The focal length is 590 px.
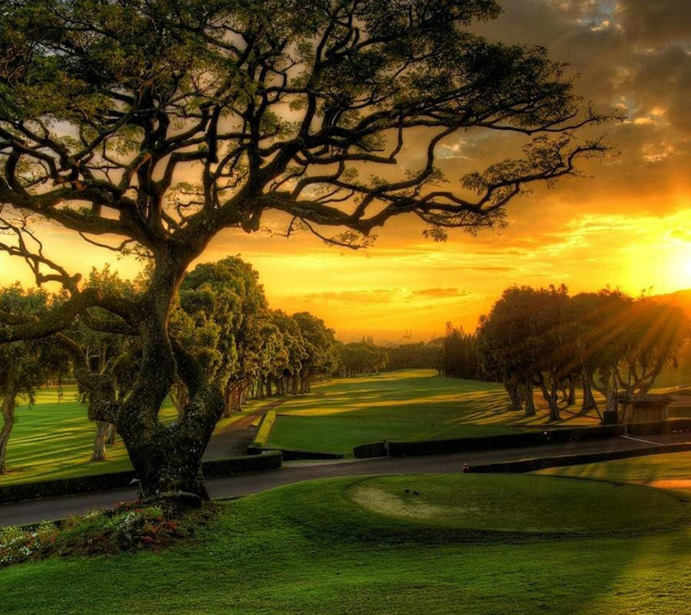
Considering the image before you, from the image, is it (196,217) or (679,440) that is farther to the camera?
(679,440)

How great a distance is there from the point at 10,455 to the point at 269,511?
129ft

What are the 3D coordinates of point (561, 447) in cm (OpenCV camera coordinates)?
(1425, 918, 3826)

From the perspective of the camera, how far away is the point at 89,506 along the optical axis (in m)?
27.2

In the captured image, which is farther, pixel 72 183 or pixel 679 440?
pixel 679 440

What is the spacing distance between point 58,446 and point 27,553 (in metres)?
42.0

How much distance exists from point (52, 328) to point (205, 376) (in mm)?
4361

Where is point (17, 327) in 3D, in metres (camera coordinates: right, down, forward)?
(-9.00, 0.51, 17.04)

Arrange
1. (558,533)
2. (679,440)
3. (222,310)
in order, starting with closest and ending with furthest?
(558,533), (679,440), (222,310)

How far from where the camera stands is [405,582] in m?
10.4

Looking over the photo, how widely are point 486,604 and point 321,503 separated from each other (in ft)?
29.5

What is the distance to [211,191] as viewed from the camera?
19.0 m

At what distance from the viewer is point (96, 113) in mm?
16677

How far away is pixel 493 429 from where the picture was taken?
162 feet

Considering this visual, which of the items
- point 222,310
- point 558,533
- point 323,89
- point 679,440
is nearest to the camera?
point 558,533

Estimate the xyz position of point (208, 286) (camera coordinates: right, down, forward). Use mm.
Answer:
(-11253, -1818, 49848)

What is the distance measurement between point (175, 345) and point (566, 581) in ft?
43.0

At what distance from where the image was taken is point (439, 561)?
39.8 feet

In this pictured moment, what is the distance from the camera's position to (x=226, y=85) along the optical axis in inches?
617

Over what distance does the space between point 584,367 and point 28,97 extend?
47798 mm

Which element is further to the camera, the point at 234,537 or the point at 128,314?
the point at 128,314

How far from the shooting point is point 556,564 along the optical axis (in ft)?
33.9

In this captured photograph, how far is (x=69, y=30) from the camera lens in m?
15.0
